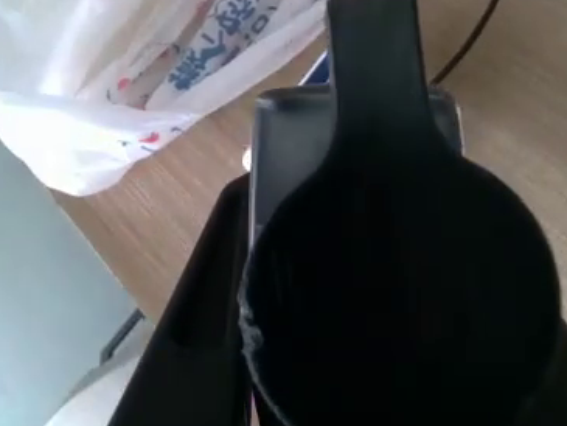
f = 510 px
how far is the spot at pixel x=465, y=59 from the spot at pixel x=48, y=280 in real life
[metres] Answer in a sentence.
The Euclidean distance from the spot at pixel x=48, y=280 to the spot at pixel x=465, y=59 measures 1.248 m.
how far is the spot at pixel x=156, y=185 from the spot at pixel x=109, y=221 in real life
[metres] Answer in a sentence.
The Euclidean distance from the spot at pixel x=109, y=221 to the spot at pixel x=156, y=185 measures 0.047 m.
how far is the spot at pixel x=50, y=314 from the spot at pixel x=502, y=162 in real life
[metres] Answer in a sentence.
The Euclidean distance from the spot at pixel x=502, y=162 to the spot at pixel x=50, y=314 measures 1.247 m.
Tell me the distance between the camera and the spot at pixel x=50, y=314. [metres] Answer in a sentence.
The camera is separated from the spot at pixel x=50, y=314 by 1.291 m.
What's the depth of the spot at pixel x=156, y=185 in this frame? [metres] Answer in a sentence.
From the viewpoint of this photo, the spot at pixel x=156, y=185 is 0.396 m away.
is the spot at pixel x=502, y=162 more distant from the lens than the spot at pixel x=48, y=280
Nope
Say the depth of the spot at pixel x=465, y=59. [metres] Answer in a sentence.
The spot at pixel x=465, y=59 has a depth from the camera of 0.348 m.
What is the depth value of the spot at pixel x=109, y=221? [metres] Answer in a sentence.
Seen from the camera, the spot at pixel x=109, y=221 lies at a depth of 0.400 m.
